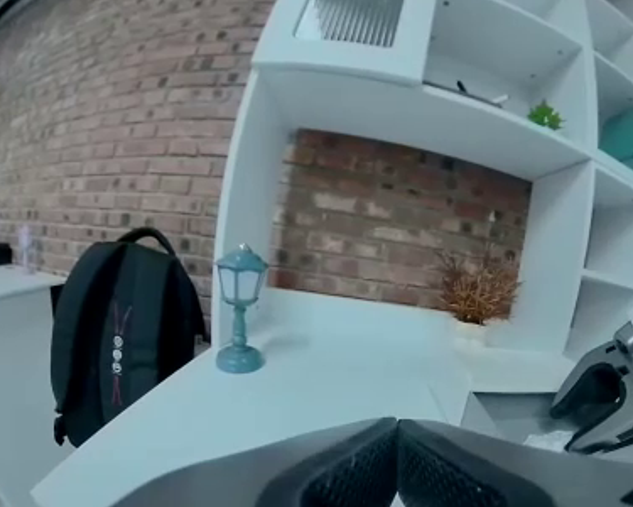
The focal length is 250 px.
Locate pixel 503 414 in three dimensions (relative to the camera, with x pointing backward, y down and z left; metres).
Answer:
(-0.227, 0.209, -0.233)

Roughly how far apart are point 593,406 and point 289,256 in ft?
2.39

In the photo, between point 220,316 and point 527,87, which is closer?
point 220,316

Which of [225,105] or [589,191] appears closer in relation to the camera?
[589,191]

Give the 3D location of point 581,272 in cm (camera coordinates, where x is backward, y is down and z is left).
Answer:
(-33.9, 1.9, -52.8)

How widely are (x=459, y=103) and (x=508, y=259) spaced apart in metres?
0.52

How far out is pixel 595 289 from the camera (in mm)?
458

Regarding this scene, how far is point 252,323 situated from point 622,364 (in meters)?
0.66

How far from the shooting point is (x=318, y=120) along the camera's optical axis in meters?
0.61

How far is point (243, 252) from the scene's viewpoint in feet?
1.27

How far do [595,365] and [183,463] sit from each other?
17.03 inches

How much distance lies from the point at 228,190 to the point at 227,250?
0.10 meters

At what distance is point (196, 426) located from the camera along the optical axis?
9.55 inches

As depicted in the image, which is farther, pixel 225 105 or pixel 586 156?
pixel 225 105

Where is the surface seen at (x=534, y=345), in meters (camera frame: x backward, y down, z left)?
(-0.430, 0.210, -0.506)

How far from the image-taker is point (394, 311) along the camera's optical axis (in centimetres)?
62.1

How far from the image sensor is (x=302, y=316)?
65.6cm

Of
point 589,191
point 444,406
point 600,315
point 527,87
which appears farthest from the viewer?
point 527,87

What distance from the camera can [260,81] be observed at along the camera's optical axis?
17.78 inches

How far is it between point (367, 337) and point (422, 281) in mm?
248

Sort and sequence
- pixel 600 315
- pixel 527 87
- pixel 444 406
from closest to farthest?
pixel 444 406 → pixel 600 315 → pixel 527 87

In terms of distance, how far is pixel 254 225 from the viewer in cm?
56.4

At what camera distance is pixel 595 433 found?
0.11 metres
